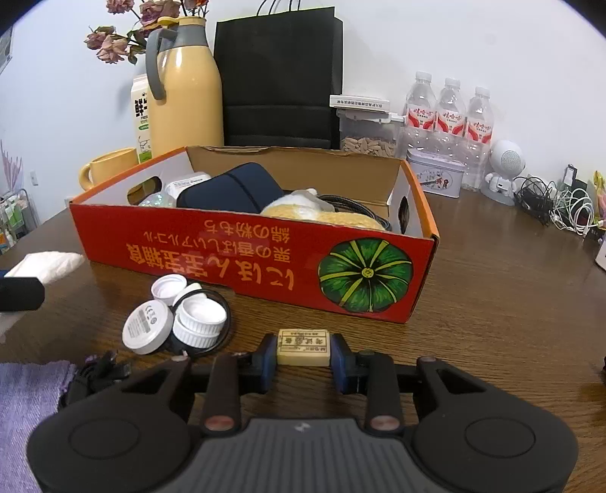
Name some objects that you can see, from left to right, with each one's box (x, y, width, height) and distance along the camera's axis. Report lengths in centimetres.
1. red cardboard box: [70, 147, 369, 176], 17.2 cm
2. yellow mug: [78, 148, 61, 42], 36.2 cm
3. white plastic cap: [122, 300, 51, 55], 15.8 cm
4. yellow thermos jug: [145, 16, 79, 140], 36.2 cm
5. white plastic cap: [151, 274, 36, 31], 19.9 cm
6. white plastic cap: [172, 315, 47, 34], 15.5 cm
7. white plastic cap: [176, 295, 51, 41], 16.6 cm
8. black paper bag: [214, 7, 128, 141], 41.9 cm
9. clear plastic bottle: [398, 72, 38, 85], 43.7 cm
10. clear plastic bottle: [430, 78, 36, 81], 42.2 cm
11. clear plastic bottle: [462, 87, 32, 103], 40.9 cm

